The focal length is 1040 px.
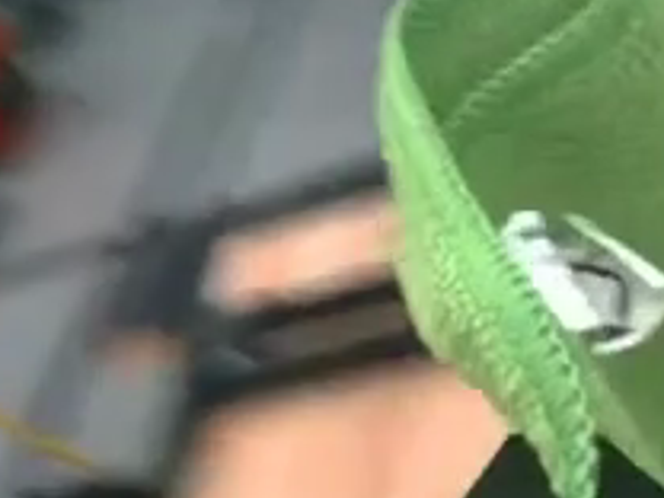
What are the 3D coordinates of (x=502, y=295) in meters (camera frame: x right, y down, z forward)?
(0.017, 0.005, 0.100)

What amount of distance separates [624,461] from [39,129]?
3780 mm

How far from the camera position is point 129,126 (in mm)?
3401

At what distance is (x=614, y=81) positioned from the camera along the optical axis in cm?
13.4

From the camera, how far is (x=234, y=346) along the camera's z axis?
65.4cm

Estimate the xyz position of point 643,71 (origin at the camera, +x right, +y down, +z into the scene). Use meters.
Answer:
(0.042, -0.023, 0.135)

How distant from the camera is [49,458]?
218.6cm

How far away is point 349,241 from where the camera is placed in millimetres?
724

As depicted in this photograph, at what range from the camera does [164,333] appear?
7.772 feet

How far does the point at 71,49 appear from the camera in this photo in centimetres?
427.7

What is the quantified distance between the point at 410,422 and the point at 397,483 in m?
0.041

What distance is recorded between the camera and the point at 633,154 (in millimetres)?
138

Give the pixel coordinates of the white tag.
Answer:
[592,285]
